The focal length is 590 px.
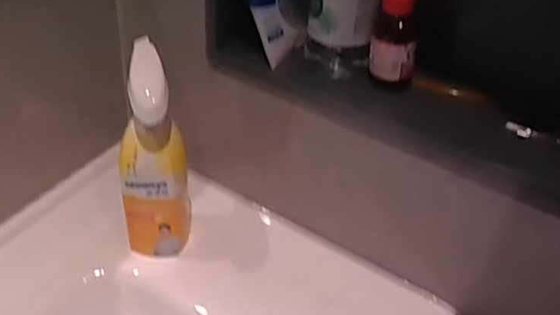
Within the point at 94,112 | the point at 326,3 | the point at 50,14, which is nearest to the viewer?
the point at 326,3

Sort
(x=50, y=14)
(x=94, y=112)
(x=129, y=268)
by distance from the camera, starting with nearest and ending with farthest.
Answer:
(x=129, y=268) → (x=50, y=14) → (x=94, y=112)

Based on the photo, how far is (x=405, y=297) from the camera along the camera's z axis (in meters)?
0.651

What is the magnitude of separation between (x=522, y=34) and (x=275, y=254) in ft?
1.186

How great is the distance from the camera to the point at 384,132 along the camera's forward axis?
631 millimetres

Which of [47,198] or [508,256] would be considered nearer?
[508,256]

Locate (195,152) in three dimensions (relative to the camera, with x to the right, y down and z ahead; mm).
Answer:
(-107, -6, 746)

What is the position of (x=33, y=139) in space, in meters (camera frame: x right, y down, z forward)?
(-0.357, -0.026, 0.850)

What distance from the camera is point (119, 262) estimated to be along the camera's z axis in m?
0.669

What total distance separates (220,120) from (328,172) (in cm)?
14.7

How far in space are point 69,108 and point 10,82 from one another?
0.276ft

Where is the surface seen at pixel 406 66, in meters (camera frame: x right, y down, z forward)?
(0.126, -0.091, 0.592)

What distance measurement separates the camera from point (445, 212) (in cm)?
64.1

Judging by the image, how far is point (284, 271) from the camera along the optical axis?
2.190ft

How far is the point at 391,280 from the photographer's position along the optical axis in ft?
2.198

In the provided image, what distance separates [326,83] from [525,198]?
0.760 feet

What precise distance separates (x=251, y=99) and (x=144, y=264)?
0.224 meters

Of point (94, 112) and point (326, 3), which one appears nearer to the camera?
point (326, 3)

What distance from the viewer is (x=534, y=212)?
0.571 meters

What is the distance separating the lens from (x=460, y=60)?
720 millimetres

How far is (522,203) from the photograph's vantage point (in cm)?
57.4

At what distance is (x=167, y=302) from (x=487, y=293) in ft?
1.158

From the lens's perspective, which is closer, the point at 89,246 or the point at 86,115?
the point at 89,246
